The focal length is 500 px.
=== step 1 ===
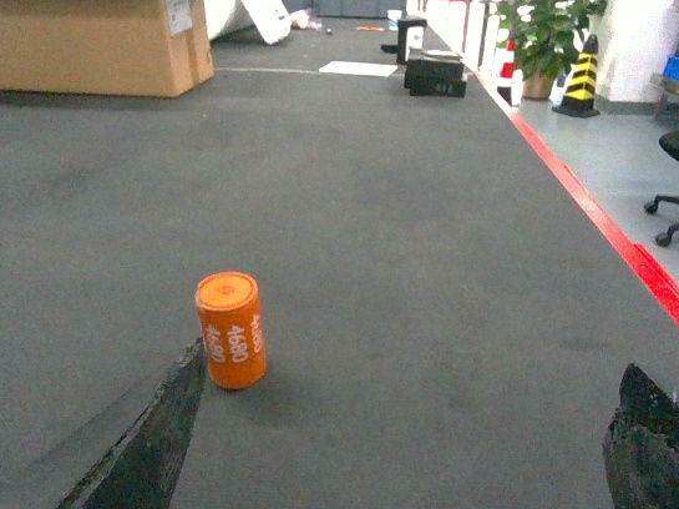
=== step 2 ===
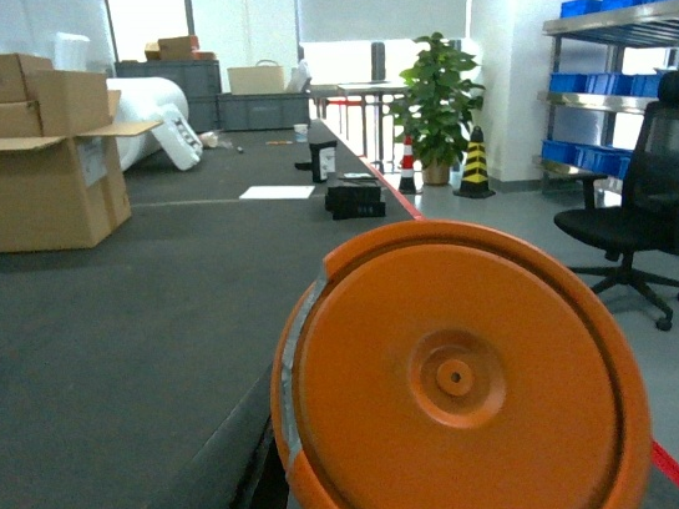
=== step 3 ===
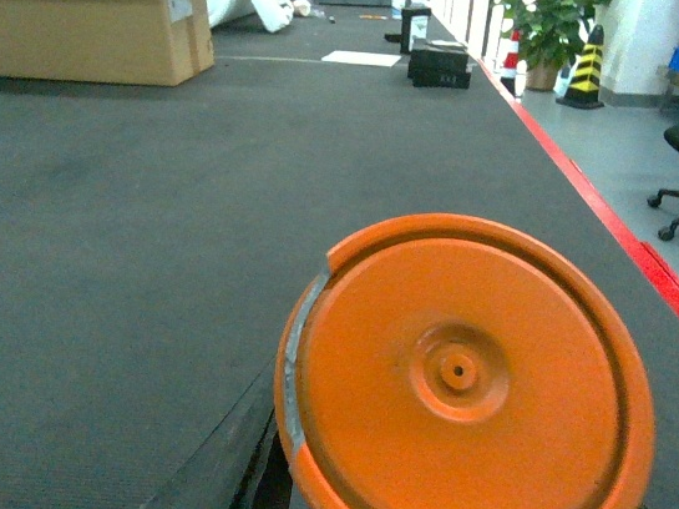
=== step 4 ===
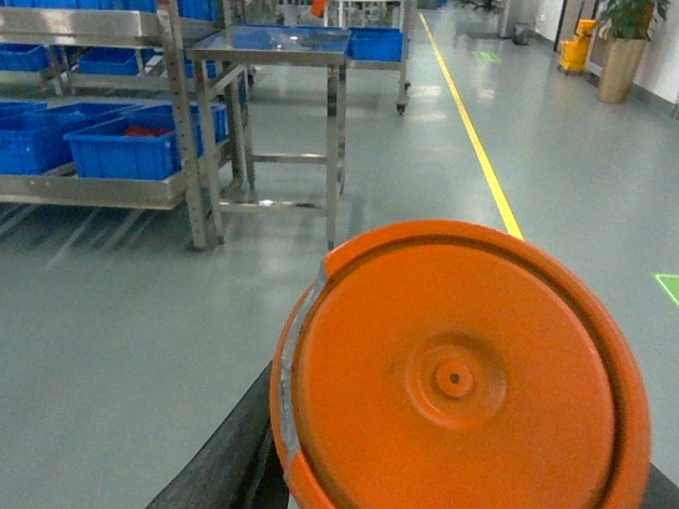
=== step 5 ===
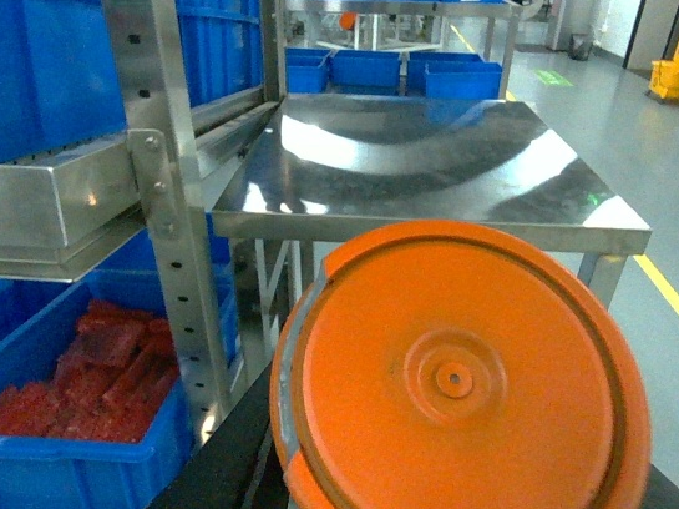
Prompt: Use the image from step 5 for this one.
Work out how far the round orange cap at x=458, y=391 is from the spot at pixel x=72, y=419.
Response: About 89.9 centimetres.

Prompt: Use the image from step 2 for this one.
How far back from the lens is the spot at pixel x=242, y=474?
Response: About 6.5 centimetres.

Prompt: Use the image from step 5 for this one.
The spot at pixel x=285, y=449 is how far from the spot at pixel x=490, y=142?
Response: About 88.9 centimetres.

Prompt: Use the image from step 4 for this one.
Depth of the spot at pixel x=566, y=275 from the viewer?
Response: About 6.7 centimetres.

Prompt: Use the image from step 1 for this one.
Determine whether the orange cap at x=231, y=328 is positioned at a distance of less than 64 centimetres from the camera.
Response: Yes.

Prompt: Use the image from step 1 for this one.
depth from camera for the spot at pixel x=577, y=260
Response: About 57.1 centimetres.

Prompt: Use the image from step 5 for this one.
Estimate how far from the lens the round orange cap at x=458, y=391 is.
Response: About 6.6 centimetres.

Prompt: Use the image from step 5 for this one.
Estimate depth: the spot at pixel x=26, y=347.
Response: About 89.9 centimetres.

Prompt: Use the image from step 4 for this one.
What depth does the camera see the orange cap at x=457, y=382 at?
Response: About 6.7 centimetres.

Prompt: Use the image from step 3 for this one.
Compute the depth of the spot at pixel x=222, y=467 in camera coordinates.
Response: About 6.5 centimetres.

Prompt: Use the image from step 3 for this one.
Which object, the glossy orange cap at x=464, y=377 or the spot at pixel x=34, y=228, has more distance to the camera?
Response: The spot at pixel x=34, y=228.

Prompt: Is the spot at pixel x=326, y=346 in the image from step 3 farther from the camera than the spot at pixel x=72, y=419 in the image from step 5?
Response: No.

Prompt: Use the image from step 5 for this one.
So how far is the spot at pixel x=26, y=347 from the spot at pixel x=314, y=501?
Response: About 101.1 centimetres.

